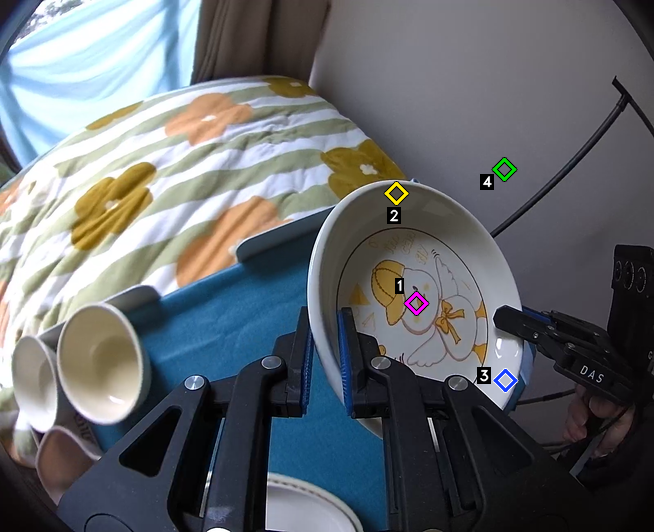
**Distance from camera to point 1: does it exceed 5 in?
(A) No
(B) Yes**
(B) Yes

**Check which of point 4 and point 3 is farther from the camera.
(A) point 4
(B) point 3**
(A) point 4

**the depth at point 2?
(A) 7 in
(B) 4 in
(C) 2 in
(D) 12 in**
(A) 7 in

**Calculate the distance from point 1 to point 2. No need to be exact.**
3 in.

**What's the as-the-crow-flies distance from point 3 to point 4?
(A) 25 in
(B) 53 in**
(A) 25 in

